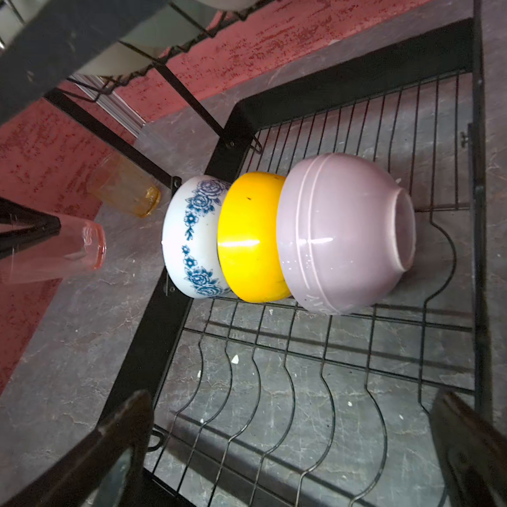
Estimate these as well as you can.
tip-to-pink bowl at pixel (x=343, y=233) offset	right by 35 mm, then up by 19 mm, then forward by 91 mm
